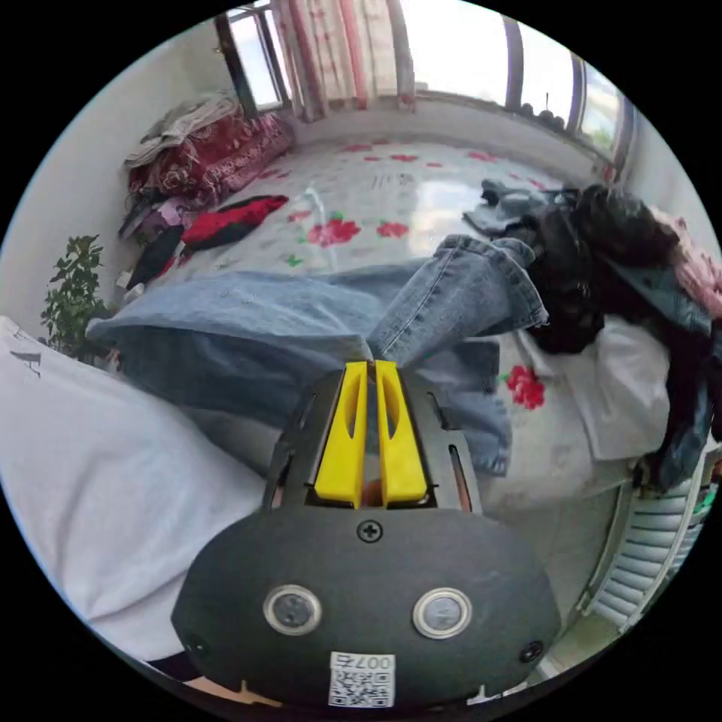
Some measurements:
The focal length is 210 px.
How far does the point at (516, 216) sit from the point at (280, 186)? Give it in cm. 88.2 centimeters
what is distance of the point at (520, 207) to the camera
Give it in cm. 36.0 centimeters
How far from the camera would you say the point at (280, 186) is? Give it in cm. 65.9 centimeters
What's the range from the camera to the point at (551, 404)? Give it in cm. 25.1 centimeters
